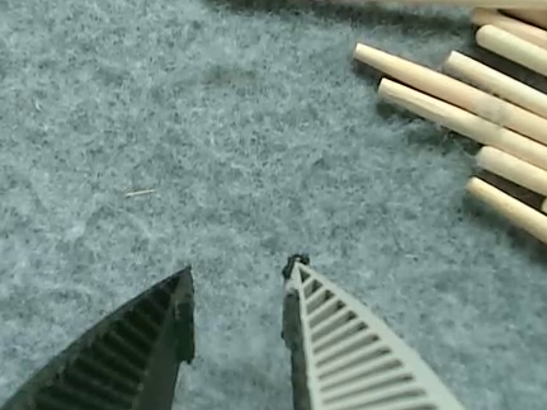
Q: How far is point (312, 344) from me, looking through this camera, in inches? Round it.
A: 4 in
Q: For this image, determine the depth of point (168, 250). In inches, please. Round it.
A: 6 in
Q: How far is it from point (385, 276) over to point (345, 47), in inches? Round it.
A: 2 in
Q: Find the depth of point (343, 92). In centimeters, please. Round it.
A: 15 cm
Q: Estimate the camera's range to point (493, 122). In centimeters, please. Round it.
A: 14 cm
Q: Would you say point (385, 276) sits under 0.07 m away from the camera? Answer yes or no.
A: No
